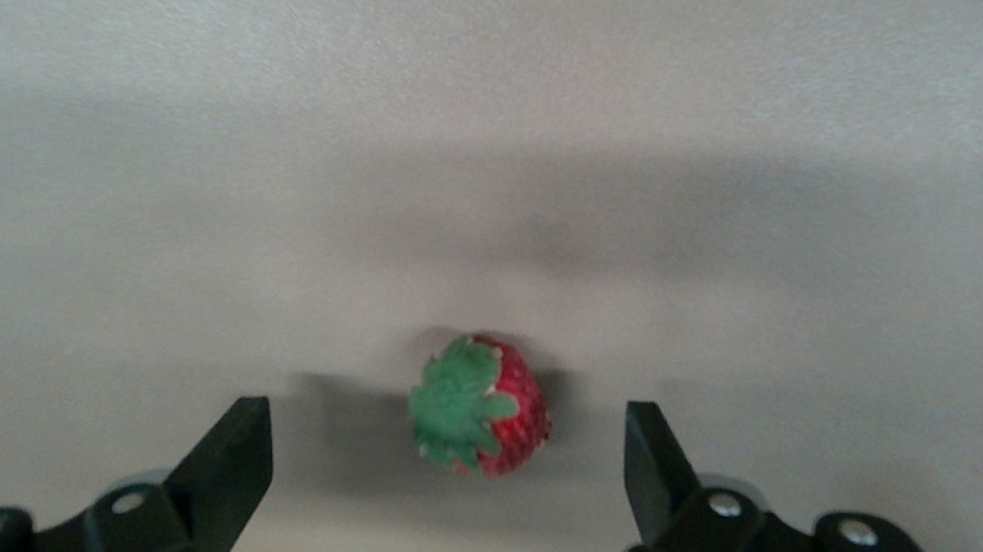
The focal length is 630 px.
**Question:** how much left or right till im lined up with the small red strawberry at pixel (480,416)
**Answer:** Right 0.007m.

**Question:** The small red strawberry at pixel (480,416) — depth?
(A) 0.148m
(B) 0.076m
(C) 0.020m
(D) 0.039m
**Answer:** A

